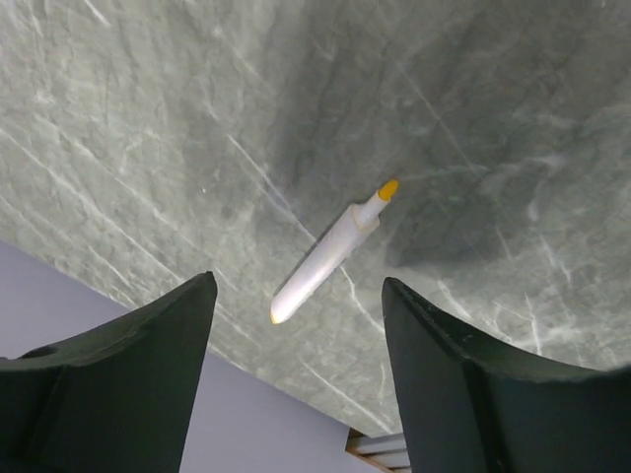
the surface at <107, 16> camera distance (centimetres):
11.8
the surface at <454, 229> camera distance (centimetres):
13.5
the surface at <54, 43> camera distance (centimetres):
13.2
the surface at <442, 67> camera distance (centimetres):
9.8
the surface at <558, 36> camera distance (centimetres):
8.6
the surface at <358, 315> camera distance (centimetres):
19.4
